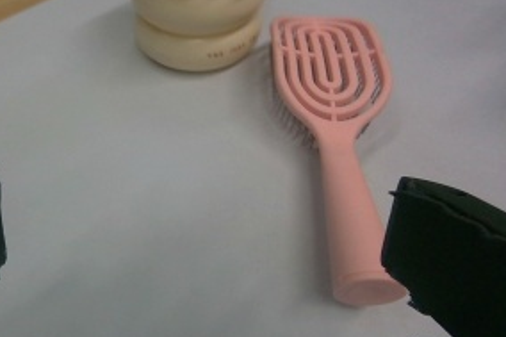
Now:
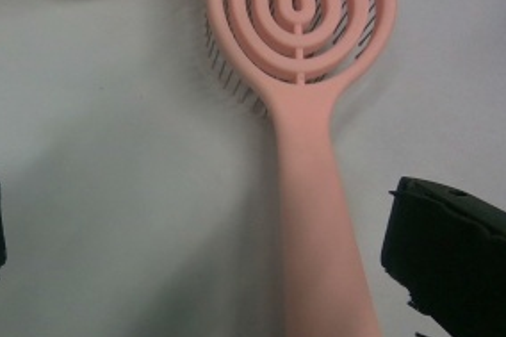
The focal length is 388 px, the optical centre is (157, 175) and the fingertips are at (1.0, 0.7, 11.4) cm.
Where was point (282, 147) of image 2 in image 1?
[323, 159]
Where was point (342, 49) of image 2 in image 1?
[360, 102]
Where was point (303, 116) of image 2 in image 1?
[337, 139]
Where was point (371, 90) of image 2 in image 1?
[384, 137]
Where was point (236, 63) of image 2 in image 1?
[291, 106]
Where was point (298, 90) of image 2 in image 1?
[332, 124]
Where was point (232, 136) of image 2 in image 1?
[288, 158]
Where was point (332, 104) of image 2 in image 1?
[355, 132]
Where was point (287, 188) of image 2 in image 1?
[327, 187]
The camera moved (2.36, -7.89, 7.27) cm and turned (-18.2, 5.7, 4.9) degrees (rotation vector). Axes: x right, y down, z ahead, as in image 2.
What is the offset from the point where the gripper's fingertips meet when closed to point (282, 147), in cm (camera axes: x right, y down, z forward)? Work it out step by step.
Match in image 1: (323, 159)
Lens distortion: small
Without the rotation = (323, 159) rotated by (18.2, -5.7, -4.9) degrees = (281, 19)
Parallax in y = 19 - 147 = -128 px
Pixels from centre = 19 - 175 = -156 px
Depth = (focal length * move down - pixels from centre * move ahead) / parallax = (388 * (-7.89) - (-156) * 7.27) / (-128) = (-3061.32 - (-1134.12)) / (-128) = -1927.2 / (-128) = 15.1 cm
Right of the camera = (x - centre x) * depth / focal length = (282 - 157) * 15.1 / 388 = 4.9 cm
Down from the camera = (y - centre y) * depth / focal length = (147 - 175) * 15.1 / 388 = -1.1 cm
Offset = (right, down, depth) - fingertips = (4.9, -1.1, 15.1) - (1.0, 0.7, 11.4) = (3.9, -1.8, 3.7) cm
Would closing now pinch that exact spot? no
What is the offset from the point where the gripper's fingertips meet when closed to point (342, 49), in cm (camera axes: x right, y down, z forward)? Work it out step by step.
Match in image 1: (360, 102)
Lens distortion: small
Without the rotation = (360, 102) rotated by (18.2, -5.7, -4.9) degrees = (322, -49)
Parallax in y = -49 - 49 = -98 px
Pixels from centre = -49 - 175 = -224 px
Depth = (focal length * move down - pixels from centre * move ahead) / parallax = (388 * (-7.89) - (-224) * 7.27) / (-98) = (-3061.32 - (-1628.48)) / (-98) = -1432.84 / (-98) = 14.6 cm
Right of the camera ~ 7.1 cm
Down from the camera ~ -4.8 cm
Offset = (right, down, depth) - fingertips = (7.1, -4.8, 14.6) - (1.0, 0.7, 11.4) = (6.1, -5.5, 3.2) cm
Would closing now pinch that exact spot? no
